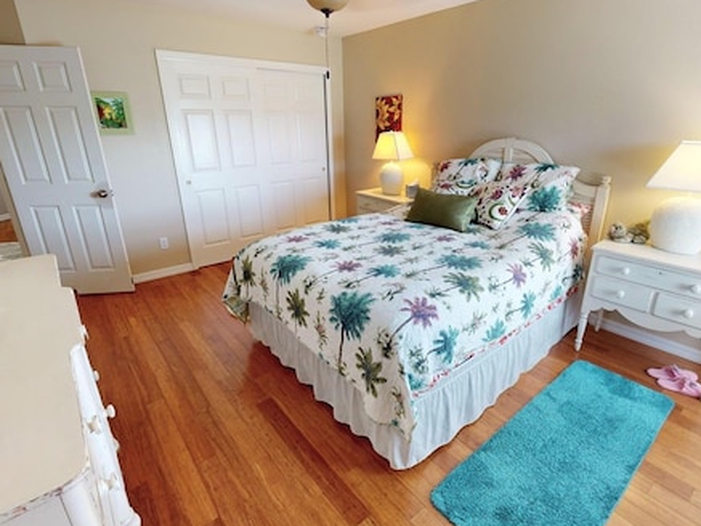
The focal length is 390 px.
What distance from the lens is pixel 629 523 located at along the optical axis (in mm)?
1403

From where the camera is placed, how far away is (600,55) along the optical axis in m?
2.35

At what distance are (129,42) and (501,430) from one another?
3813 mm

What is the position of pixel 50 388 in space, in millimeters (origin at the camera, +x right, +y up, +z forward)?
(-665, -280, 909)

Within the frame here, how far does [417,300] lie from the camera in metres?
1.56

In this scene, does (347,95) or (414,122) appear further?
(347,95)

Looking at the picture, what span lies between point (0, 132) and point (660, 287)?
14.4 ft

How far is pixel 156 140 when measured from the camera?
3.46 meters

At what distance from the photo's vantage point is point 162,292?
138 inches

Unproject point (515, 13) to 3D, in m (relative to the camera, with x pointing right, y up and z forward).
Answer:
(1.20, 1.80, 2.68)

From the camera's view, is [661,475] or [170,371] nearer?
[661,475]

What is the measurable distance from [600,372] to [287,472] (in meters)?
1.84

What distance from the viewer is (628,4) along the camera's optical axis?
218 centimetres

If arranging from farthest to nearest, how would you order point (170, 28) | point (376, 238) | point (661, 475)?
1. point (170, 28)
2. point (376, 238)
3. point (661, 475)

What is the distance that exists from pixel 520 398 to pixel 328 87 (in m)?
3.67

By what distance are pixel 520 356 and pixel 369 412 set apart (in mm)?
1015

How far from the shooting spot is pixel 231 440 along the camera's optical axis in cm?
188

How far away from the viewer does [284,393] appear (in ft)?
7.14

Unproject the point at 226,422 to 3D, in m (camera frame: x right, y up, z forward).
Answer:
(-0.61, -0.80, 1.99)

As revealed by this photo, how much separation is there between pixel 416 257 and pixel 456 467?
98 centimetres

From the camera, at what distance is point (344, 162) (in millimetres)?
4694

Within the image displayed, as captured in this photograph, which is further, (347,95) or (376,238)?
(347,95)

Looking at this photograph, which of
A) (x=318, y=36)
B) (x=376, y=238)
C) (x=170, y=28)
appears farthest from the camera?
(x=318, y=36)
